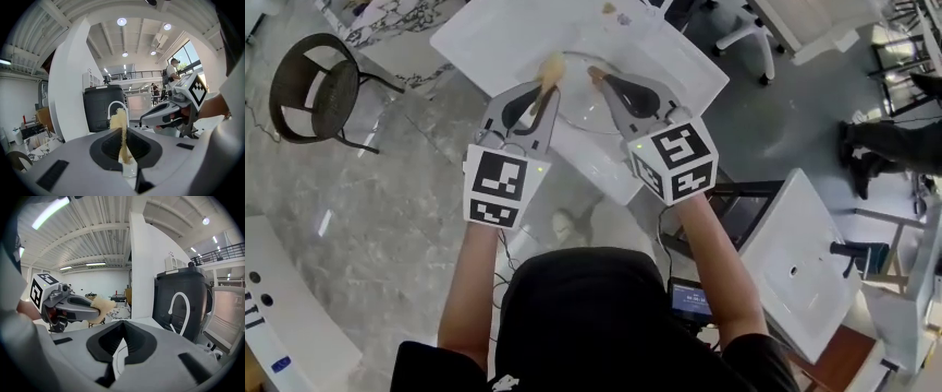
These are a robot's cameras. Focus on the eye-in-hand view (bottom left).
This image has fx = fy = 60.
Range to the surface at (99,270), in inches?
163.4 inches
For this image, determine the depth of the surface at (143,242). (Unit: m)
0.621 meters
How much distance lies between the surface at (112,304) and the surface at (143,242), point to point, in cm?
89.1 centimeters
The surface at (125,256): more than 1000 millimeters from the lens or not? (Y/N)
Y
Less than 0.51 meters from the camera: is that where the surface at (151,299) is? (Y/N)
N
